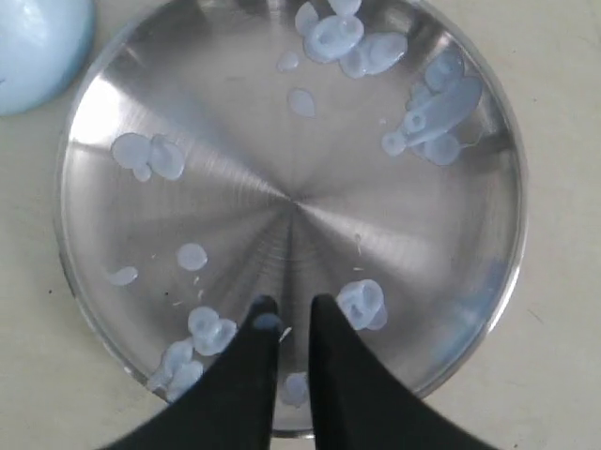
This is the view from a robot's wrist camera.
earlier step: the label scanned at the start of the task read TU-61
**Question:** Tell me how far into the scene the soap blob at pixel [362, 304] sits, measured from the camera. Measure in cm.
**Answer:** 21.1cm

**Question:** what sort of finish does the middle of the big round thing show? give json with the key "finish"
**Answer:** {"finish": "shiny brushed metal with streaks of light fanning out from the centre"}

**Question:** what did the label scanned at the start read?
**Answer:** tu-61

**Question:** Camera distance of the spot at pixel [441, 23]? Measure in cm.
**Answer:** 20.0cm

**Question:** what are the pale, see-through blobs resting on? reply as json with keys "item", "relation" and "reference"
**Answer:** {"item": "pale blobs", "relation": "on", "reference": "round metal dish"}

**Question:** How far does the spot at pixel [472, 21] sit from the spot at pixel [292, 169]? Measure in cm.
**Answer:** 10.6cm

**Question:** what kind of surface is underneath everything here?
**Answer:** a flat beige surface

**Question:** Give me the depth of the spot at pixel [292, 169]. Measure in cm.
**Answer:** 21.0cm

